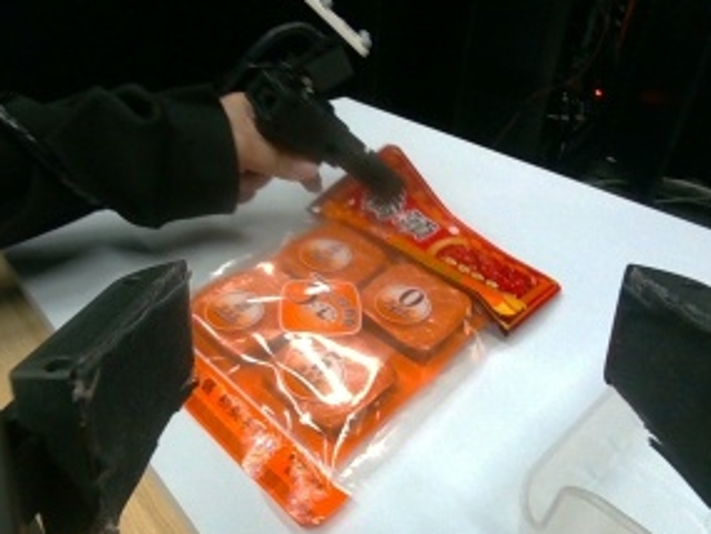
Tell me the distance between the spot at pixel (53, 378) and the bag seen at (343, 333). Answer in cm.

The real-world distance between the spot at pixel (53, 378) and the bag seen at (343, 333) is approximately 26.6 cm.

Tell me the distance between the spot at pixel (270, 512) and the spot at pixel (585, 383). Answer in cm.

The real-world distance between the spot at pixel (270, 512) and the spot at pixel (585, 383) is approximately 20.1 cm.

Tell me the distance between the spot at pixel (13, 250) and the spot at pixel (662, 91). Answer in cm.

The real-world distance between the spot at pixel (13, 250) and the spot at pixel (662, 91) is approximately 214.4 cm.

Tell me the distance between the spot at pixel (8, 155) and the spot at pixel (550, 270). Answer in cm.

The real-world distance between the spot at pixel (8, 155) and the spot at pixel (550, 270) is approximately 39.1 cm.

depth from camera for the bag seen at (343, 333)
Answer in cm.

The distance between the lens and the bag seen at (343, 333) is 32.3 cm.

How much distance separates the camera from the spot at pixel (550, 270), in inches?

The depth of the spot at pixel (550, 270) is 17.2 in.

